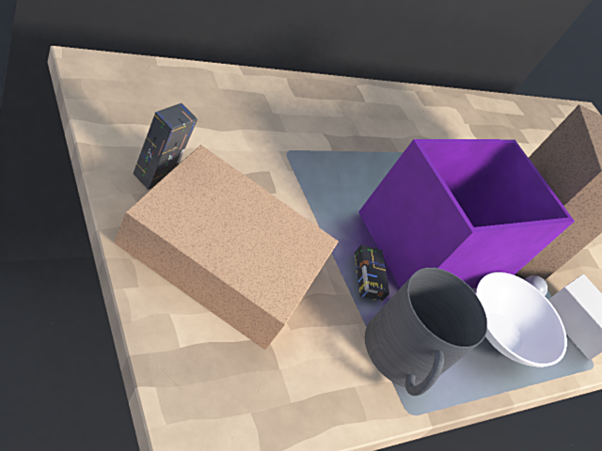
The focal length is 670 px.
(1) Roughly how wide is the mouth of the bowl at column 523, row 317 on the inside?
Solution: 12.6 cm
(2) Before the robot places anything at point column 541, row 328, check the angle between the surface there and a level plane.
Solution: 44°
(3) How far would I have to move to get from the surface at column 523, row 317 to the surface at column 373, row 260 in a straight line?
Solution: 22.2 cm
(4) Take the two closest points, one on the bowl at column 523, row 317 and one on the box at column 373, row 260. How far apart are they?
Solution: 10.9 cm
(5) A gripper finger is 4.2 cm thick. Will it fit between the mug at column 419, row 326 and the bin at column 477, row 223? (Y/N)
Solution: N
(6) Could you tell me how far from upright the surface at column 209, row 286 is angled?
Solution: 0°
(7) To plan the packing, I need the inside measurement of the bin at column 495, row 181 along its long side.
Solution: 17.1 cm
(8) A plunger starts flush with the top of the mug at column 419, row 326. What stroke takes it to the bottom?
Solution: 8.9 cm
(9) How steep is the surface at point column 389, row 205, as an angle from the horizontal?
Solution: 90°
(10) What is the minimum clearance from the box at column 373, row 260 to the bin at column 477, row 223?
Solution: 1.2 cm
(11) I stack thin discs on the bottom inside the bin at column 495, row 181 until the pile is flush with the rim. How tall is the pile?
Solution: 13.1 cm
